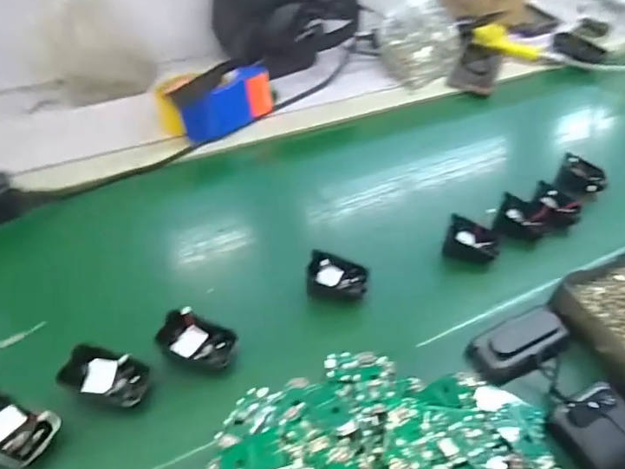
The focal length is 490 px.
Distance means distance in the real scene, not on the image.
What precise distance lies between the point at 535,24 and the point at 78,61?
0.836m

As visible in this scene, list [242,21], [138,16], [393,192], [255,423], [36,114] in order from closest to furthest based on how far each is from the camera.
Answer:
1. [255,423]
2. [393,192]
3. [36,114]
4. [242,21]
5. [138,16]

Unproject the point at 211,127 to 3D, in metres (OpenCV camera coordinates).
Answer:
(-0.138, -0.147, 0.733)

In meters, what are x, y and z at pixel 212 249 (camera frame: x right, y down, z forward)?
(-0.204, 0.037, 1.049)

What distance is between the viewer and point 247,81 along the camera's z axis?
737 millimetres

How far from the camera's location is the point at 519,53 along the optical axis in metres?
0.935

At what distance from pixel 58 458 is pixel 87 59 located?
597 millimetres

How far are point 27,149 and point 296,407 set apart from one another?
0.612 meters

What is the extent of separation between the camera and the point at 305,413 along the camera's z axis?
407 millimetres

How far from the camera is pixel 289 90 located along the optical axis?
82.7 cm

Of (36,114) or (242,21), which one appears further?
(242,21)

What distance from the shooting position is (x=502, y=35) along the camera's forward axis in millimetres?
957

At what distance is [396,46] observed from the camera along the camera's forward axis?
0.884 meters

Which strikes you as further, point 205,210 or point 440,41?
point 205,210

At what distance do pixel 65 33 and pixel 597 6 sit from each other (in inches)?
43.95

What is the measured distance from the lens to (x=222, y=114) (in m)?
0.732

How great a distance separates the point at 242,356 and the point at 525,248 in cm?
63.9

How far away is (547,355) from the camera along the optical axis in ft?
1.521

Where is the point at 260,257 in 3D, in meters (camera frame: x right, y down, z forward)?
(-0.107, 0.055, 1.074)

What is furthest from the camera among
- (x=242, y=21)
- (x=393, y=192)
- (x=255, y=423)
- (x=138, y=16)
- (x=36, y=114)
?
(x=138, y=16)

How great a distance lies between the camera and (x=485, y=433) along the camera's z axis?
390 millimetres

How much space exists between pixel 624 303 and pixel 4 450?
61.0 cm

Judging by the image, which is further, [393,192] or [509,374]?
[393,192]
